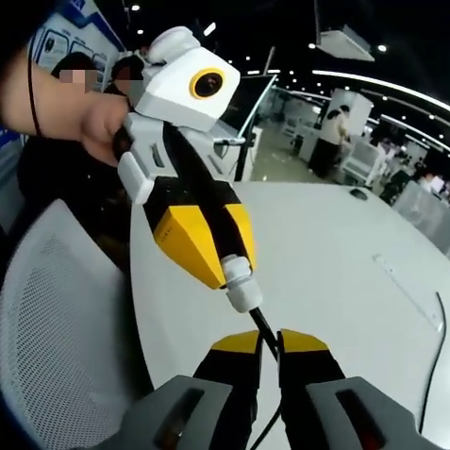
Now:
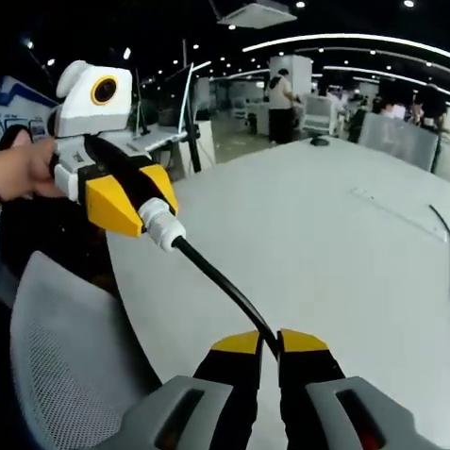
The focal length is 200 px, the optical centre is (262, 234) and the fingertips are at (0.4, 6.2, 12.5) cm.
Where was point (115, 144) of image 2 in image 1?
[199, 154]
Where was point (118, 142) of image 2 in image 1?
[201, 151]
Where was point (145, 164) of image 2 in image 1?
[230, 199]
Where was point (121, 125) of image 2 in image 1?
[206, 128]
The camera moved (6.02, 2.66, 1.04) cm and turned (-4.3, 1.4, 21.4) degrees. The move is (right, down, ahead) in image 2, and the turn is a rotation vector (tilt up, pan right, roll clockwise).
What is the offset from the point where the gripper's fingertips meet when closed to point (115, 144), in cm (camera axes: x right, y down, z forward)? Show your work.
In image 1: (199, 154)
Lens distortion: too large to triangulate
Estimated depth: about 13.1 cm
Right of the camera: about -13.3 cm
Down from the camera: about -8.1 cm
Offset = (right, down, depth) - fingertips = (-13.3, -8.1, 13.1) - (0.4, 6.2, 12.5) = (-13.7, -14.3, 0.6) cm
Would closing now pinch that exact spot? no
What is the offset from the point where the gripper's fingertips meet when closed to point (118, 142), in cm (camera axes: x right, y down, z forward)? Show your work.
In image 1: (201, 151)
Lens distortion: too large to triangulate
Estimated depth: about 13.7 cm
Right of the camera: about -13.5 cm
Down from the camera: about -8.6 cm
Offset = (right, down, depth) - fingertips = (-13.5, -8.6, 13.7) - (0.4, 6.2, 12.5) = (-13.9, -14.8, 1.2) cm
Would closing now pinch that exact spot? no
